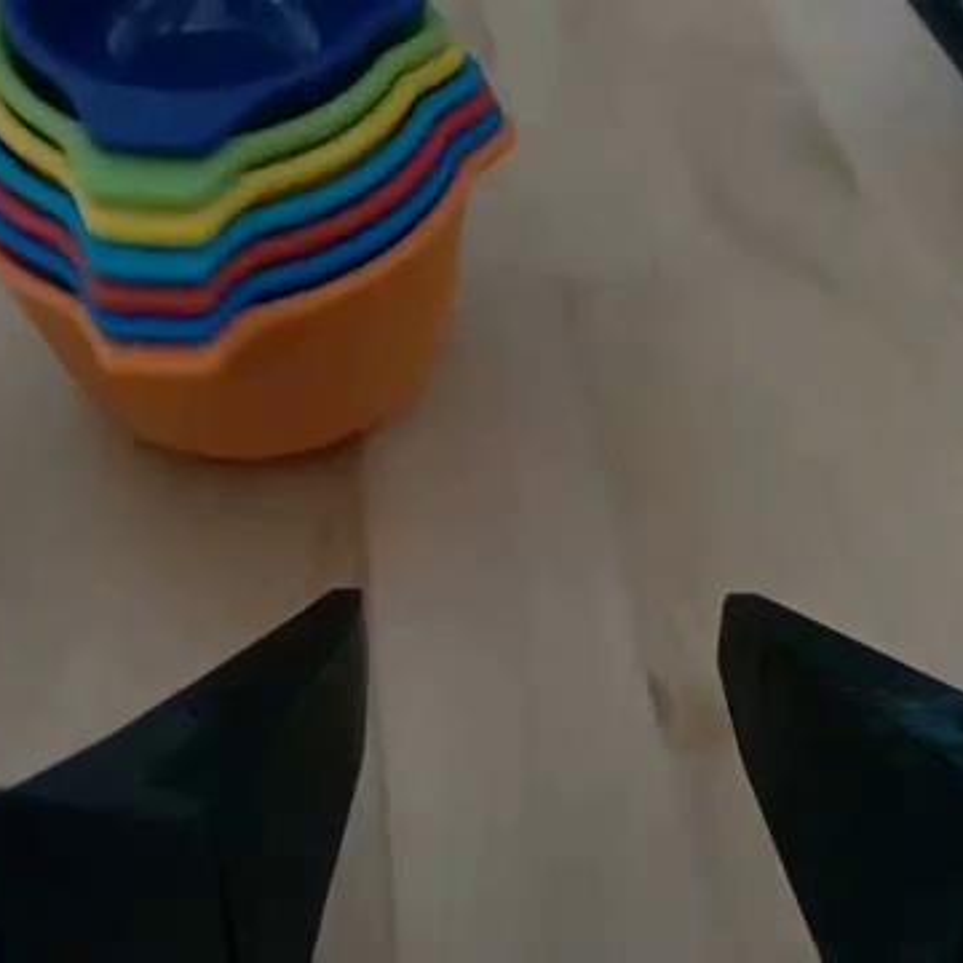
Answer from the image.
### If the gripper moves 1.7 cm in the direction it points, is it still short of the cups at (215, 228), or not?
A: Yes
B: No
A

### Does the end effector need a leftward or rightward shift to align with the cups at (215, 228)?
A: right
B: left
B

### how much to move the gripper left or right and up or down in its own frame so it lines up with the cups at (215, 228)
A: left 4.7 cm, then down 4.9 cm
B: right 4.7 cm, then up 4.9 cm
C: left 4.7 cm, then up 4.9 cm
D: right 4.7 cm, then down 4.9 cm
C

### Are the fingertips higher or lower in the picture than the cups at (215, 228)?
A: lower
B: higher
A

